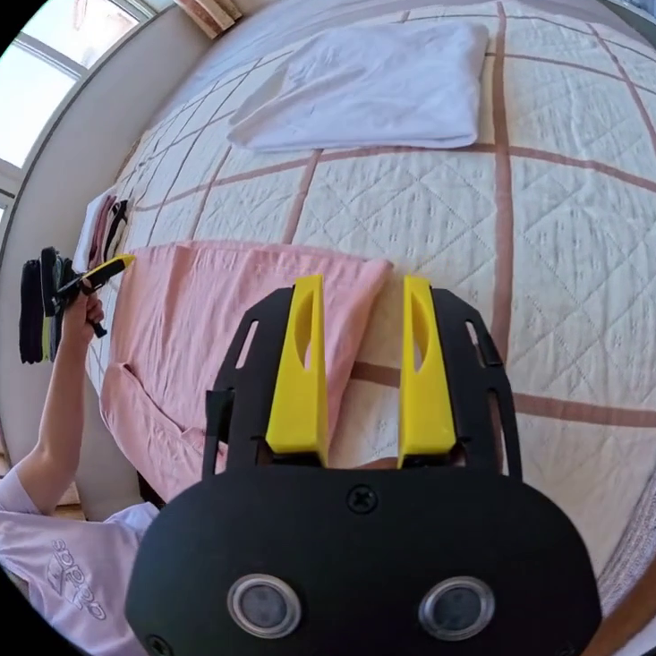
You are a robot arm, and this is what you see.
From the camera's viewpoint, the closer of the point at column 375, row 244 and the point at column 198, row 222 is the point at column 375, row 244.
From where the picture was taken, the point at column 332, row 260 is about 0.172 m away.
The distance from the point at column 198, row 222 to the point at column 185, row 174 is 0.157 m.
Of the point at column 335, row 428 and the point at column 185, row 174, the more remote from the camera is the point at column 185, row 174.
